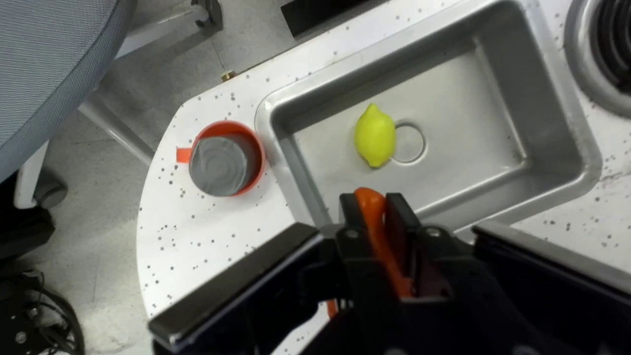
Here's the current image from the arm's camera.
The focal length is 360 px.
In camera coordinates, the yellow lemon has a depth of 34 cm.
The yellow lemon is roughly 5 cm across.
